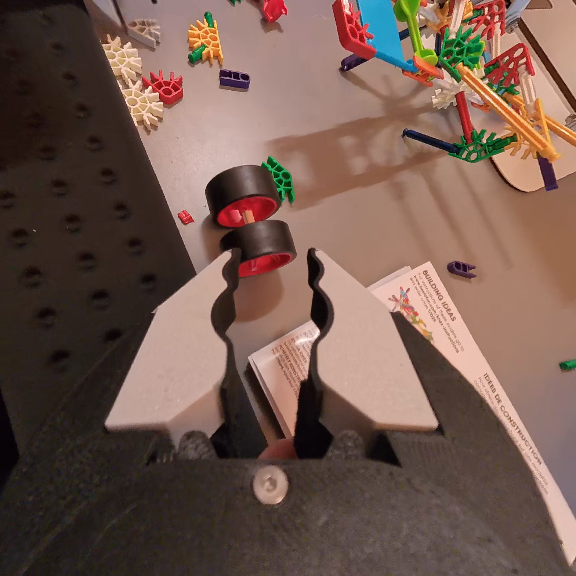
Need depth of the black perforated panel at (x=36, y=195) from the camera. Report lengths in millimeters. Its depth is about 144 mm.
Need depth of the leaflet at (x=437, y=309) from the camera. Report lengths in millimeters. Its depth is about 211 mm.
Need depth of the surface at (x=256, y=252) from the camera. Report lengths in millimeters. Its depth is about 151 mm.
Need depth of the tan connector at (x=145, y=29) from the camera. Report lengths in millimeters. Its depth is about 208 mm.
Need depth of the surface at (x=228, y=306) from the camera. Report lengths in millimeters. Its depth is about 104 mm.
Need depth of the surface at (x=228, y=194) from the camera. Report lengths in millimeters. Its depth is about 158 mm.
